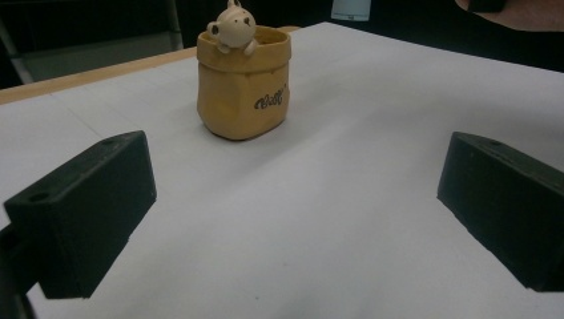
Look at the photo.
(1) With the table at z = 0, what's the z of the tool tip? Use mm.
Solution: 79
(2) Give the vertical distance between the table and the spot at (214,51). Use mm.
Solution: 73
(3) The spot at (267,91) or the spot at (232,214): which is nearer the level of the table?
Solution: spot at (232,214)
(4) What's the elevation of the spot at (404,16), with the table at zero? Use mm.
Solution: 30
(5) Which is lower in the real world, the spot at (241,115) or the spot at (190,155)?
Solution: spot at (190,155)
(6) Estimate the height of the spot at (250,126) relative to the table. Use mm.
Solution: 16
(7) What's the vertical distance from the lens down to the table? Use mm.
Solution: 140
